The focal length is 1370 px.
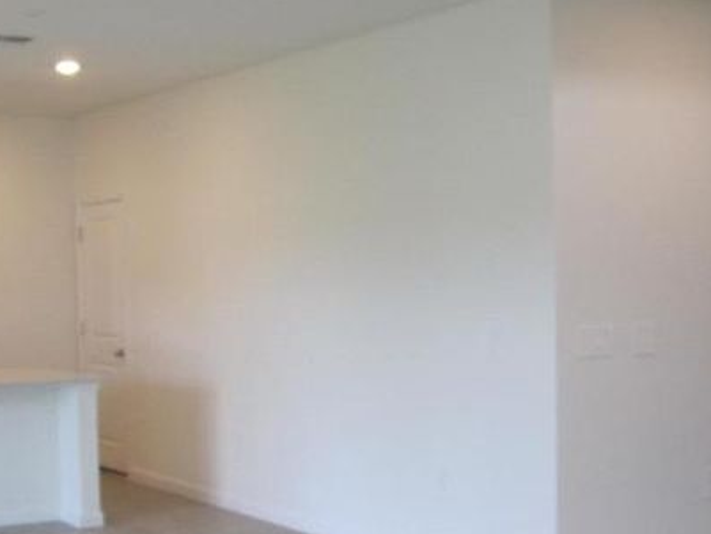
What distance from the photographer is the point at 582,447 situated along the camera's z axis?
6.01 metres

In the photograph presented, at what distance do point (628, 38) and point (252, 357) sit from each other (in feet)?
10.3

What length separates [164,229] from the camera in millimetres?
9205

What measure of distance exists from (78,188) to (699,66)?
5452 millimetres

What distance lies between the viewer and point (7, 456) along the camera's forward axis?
7908 millimetres

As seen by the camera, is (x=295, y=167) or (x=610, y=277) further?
(x=295, y=167)

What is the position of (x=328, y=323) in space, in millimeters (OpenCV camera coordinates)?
(-148, 313, 7500)

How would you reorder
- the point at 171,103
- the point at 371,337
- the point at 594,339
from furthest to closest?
1. the point at 171,103
2. the point at 371,337
3. the point at 594,339

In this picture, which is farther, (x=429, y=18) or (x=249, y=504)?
(x=249, y=504)

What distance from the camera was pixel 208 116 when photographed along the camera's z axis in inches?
340

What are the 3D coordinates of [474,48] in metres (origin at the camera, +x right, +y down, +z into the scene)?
(0.54, -1.00, 6.43)

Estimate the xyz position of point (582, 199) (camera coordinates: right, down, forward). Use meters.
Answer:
(0.98, -0.29, 6.04)

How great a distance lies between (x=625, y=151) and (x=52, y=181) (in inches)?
217

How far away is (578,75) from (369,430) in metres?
2.20

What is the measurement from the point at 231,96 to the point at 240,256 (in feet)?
3.20

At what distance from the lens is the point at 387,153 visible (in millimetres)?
7011

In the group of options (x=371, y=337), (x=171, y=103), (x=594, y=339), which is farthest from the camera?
(x=171, y=103)

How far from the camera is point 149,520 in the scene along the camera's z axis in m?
8.07

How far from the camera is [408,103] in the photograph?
6.85 meters

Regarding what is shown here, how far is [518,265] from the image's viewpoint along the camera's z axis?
615 cm

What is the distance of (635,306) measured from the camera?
619cm

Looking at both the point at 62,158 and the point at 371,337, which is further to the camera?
the point at 62,158

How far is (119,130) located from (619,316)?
15.7 ft
